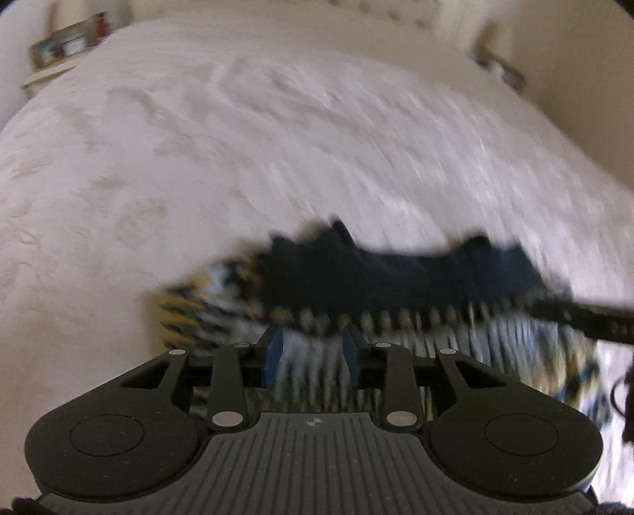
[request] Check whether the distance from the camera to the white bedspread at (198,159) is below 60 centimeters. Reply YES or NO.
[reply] YES
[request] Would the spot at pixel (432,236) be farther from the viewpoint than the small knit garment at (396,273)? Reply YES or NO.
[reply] YES
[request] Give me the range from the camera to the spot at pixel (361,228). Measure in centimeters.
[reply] 27.0 centimeters
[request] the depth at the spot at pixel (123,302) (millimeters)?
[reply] 183 millimeters
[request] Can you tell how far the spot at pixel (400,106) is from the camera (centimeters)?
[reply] 47.7 centimeters
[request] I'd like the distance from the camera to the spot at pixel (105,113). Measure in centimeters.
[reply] 32.6 centimeters
